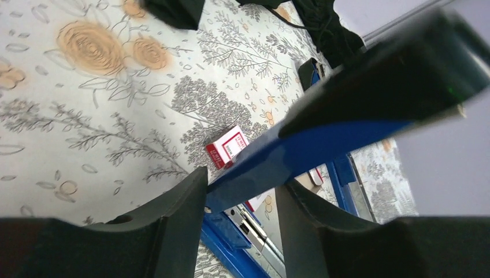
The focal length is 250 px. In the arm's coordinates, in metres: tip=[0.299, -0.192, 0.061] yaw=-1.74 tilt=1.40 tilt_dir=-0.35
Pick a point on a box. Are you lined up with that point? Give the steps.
Box: pixel (225, 147)
Where the gripper would land if lowered straight down: (190, 189)
Offset right in the image ~ 0.020 m
Offset up in the image ~ 0.036 m
Image right, in the arm's axes = (cos(yaw), sin(yaw)) = (cos(-1.74), sin(-1.74)) = (-0.168, -0.986)
Image up, in the arm's axes = (-sin(yaw), cos(yaw)) = (0.986, -0.168)
Move = offset right * image right + offset up * image up = 0.020 * (-0.168, -0.986) + 0.036 * (0.986, -0.168) = (0.032, -0.026) m
Goal = tip + move = (0.299, -0.192) + (0.032, -0.026) = (0.331, -0.218) m
Distance to move = sqrt(0.032**2 + (-0.026)**2) = 0.041 m
Lined up (within 0.02 m)? 0.041 >= 0.02, so no
